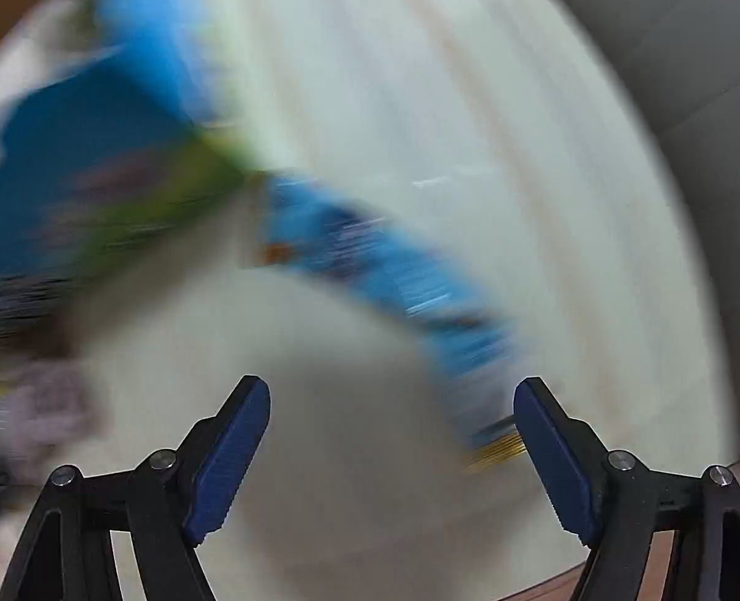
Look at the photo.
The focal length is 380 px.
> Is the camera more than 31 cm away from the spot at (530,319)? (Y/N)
N
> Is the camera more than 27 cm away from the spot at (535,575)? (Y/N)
N
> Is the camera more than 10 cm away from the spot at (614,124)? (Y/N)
Y
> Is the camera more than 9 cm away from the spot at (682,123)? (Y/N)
Y
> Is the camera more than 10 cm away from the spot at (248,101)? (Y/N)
Y
